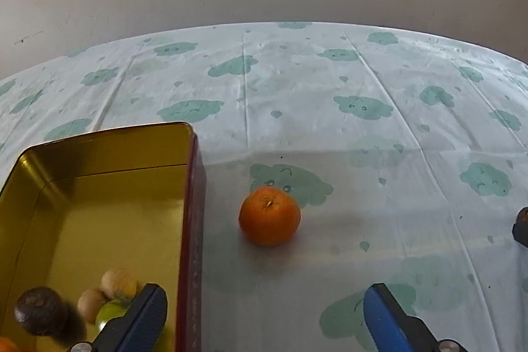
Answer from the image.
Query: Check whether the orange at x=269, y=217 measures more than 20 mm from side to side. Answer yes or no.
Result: yes
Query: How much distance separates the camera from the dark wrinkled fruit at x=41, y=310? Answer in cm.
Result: It's about 15.0 cm away.
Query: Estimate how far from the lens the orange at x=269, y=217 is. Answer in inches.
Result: I'd say 7.4 in.
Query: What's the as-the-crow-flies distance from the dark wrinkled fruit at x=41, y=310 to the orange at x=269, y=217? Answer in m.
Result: 0.167 m
